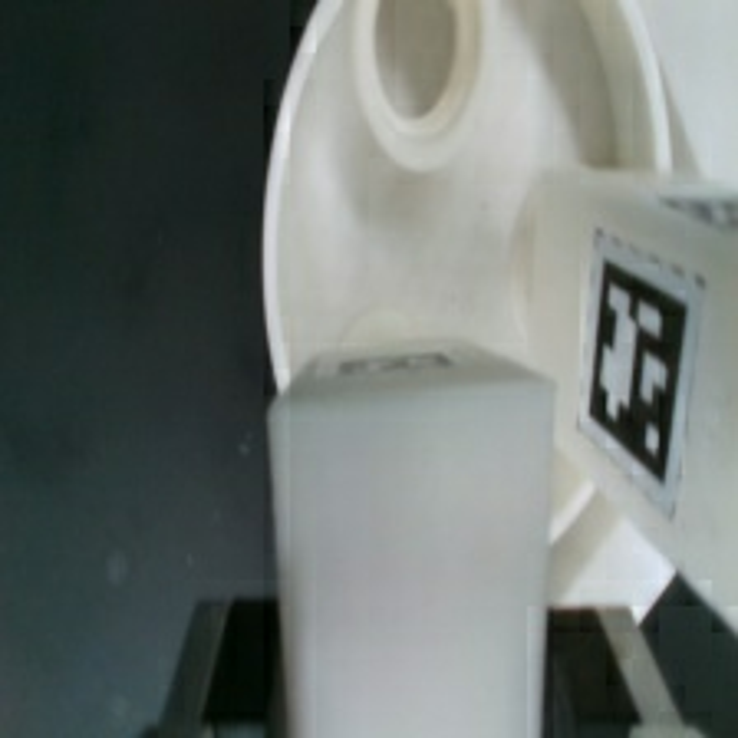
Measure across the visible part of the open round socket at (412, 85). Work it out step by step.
True span ≈ 3.1 cm
Edge pixels: (357, 85), (476, 85)
Span in the image = 476 − 357 = 119 px
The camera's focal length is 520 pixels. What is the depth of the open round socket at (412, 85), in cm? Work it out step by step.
Depth = focal length × true span ÷ span in the image = 520 × 3.1 ÷ 119 = 13.5 cm
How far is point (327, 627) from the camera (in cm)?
7.4
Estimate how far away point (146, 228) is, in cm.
14.8
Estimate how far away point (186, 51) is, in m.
0.141
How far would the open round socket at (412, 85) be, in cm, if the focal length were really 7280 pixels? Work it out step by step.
Depth = focal length × true span ÷ span in the image = 7280 × 3.1 ÷ 119 = 189.6 cm
